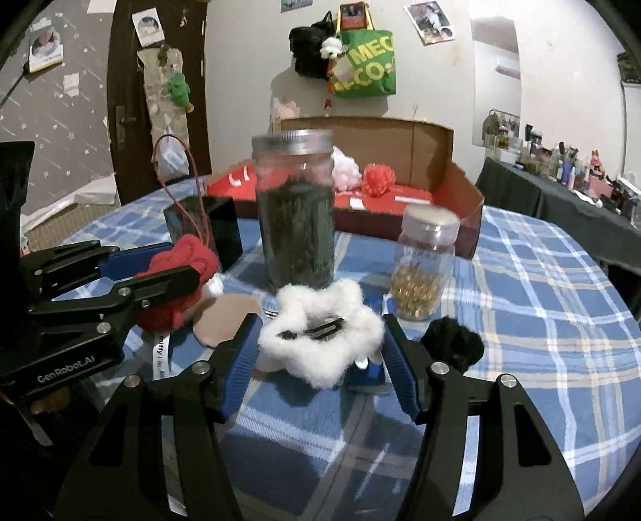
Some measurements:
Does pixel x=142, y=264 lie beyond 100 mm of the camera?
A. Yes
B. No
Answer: A
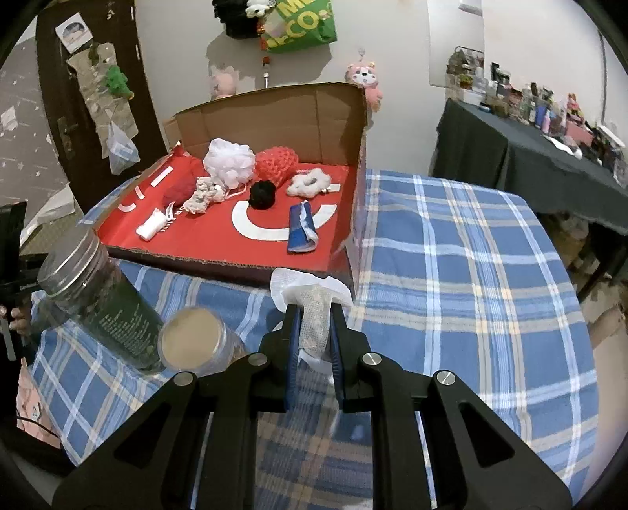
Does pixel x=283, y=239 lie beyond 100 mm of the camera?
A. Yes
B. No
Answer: A
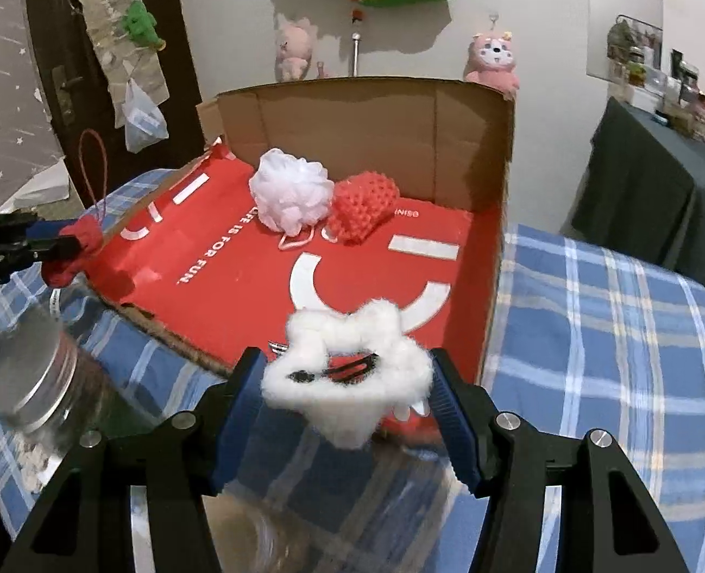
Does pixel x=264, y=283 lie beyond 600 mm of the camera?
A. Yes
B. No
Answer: B
